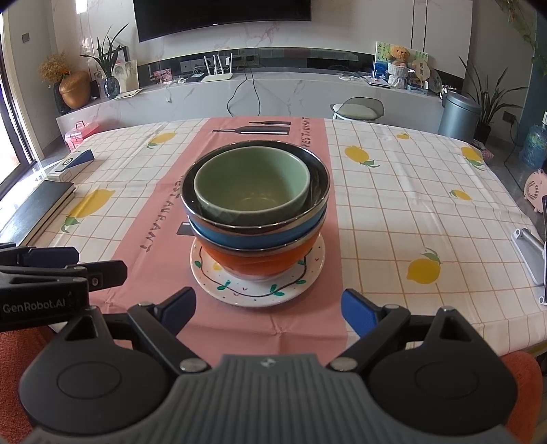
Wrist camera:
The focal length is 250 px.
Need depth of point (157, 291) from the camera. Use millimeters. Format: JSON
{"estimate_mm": 264}
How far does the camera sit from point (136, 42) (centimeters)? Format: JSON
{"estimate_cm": 134.5}
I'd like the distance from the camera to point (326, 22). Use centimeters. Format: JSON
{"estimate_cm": 119.5}
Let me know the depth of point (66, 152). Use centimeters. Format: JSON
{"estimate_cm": 160.9}
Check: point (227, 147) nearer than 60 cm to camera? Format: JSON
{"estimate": true}
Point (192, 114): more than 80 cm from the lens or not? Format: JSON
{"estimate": true}
